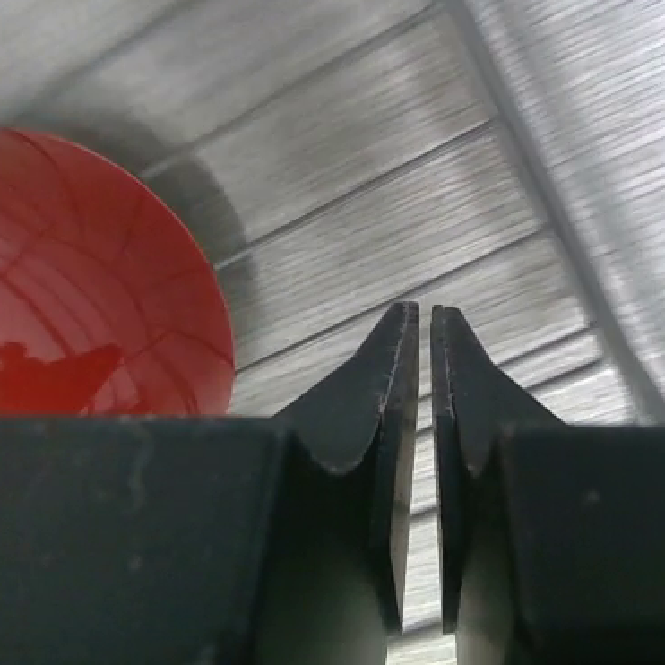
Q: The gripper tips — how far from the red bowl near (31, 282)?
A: 83 mm
